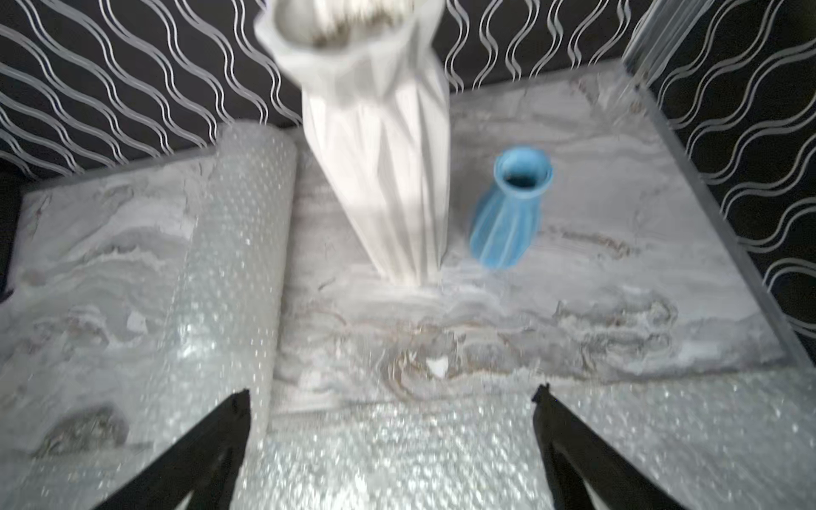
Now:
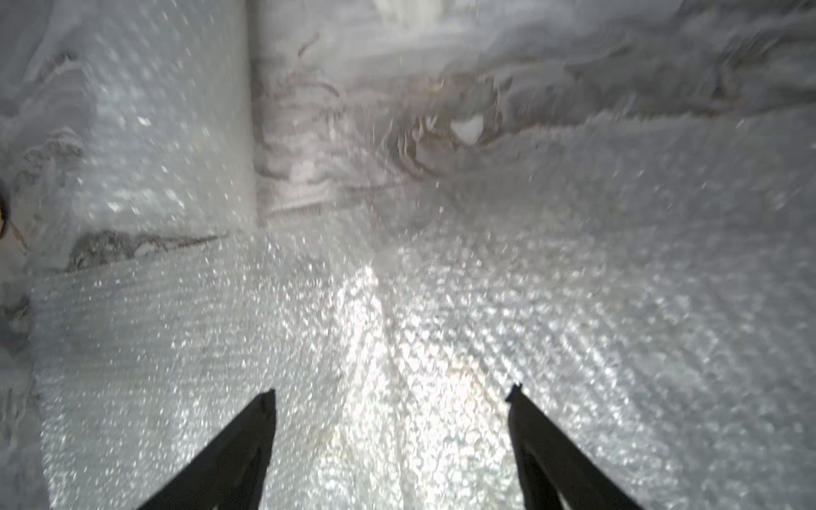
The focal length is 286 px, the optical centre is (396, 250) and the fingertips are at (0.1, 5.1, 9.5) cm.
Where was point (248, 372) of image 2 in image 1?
out of view
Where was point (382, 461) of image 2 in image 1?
out of view
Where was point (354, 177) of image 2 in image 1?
[352, 391]
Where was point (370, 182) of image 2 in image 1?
[365, 397]
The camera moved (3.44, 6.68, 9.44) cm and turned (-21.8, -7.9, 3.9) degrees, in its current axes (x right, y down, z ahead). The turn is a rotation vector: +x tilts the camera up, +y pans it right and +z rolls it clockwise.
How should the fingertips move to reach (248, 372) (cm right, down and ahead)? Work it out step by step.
Same point in image 1: out of view, so can't triangulate
Estimated depth ≈ 23.8 cm
Right of the camera ≈ -12.3 cm
Down from the camera ≈ 9.5 cm
From the fingertips = (right, down, depth) - fingertips = (-12.3, 9.5, 23.8) - (0.1, 5.1, 9.5) = (-12.4, 4.4, 14.3) cm
Is that point where the fingertips would close? no
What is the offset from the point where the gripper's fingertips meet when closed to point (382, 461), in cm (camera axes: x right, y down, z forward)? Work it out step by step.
Same point in image 1: out of view, so can't triangulate
Estimated depth ≈ 20.4 cm
Right of the camera ≈ -1.0 cm
Down from the camera ≈ 14.1 cm
From the fingertips = (right, down, depth) - fingertips = (-1.0, 14.1, 20.4) - (0.1, 5.1, 9.5) = (-1.1, 9.0, 10.9) cm
Is that point where the fingertips would close? no
